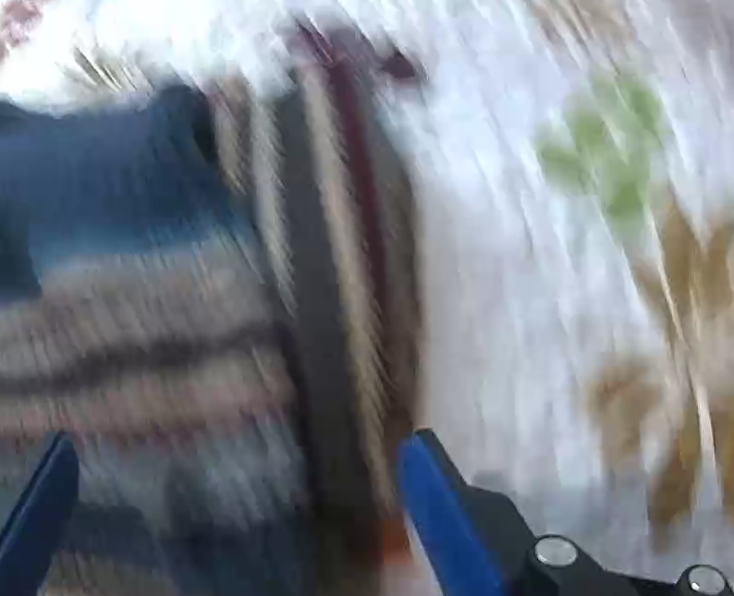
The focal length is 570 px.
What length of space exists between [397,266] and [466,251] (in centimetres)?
2.9

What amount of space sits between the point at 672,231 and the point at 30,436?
0.942 feet

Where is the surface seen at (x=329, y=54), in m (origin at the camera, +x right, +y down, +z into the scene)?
(-0.015, -0.128, 0.280)

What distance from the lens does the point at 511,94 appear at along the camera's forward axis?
25.6cm

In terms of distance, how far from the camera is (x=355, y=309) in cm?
20.9

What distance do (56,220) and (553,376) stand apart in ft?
0.705

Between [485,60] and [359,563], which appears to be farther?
[485,60]

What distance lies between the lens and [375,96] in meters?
0.265

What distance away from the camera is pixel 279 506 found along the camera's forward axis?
0.605ft

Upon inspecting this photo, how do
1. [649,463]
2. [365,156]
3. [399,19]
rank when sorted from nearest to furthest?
1. [649,463]
2. [365,156]
3. [399,19]

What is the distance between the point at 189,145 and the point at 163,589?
0.596ft

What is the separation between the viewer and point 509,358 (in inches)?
8.28

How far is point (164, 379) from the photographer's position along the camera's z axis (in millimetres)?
198

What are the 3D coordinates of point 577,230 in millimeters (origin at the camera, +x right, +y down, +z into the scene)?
(89, -27, 225)

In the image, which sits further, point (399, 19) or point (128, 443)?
point (399, 19)

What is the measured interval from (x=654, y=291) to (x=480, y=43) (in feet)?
0.495

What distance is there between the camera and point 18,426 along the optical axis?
7.99 inches

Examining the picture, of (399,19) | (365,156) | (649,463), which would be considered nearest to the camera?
(649,463)

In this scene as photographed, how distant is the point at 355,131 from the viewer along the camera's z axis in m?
0.238

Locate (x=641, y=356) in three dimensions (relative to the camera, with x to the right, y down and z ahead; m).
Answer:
(0.109, 0.022, 0.204)

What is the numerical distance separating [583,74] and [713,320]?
0.436ft

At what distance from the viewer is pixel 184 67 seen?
29.0cm
